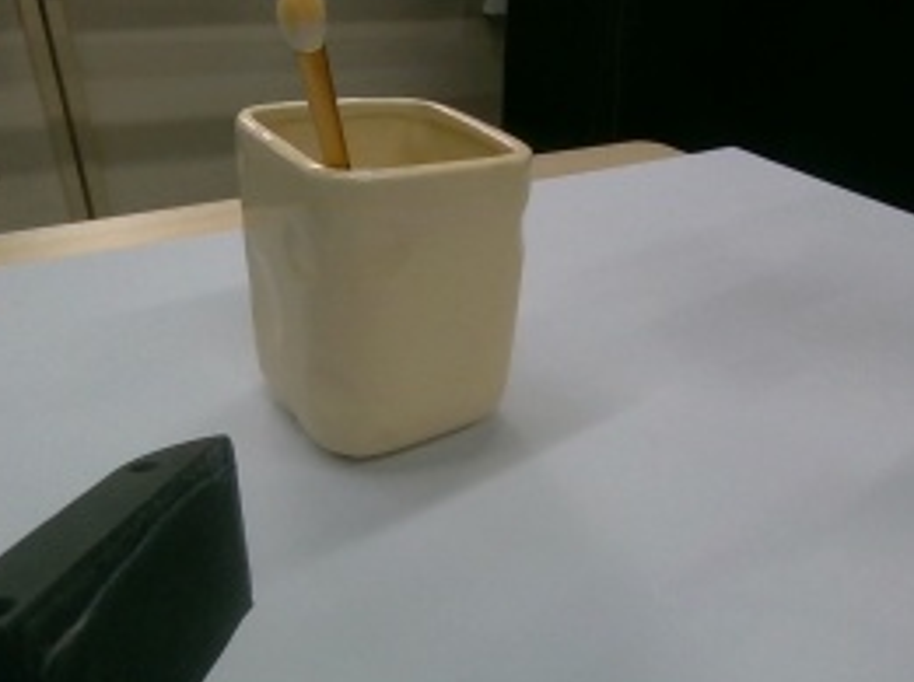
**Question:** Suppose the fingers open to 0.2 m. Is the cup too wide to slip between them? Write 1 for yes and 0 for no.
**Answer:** 0

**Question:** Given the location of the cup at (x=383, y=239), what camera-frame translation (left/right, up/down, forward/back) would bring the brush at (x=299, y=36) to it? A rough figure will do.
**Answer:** Right 0.01 m / down 0.04 m / forward 0.04 m.

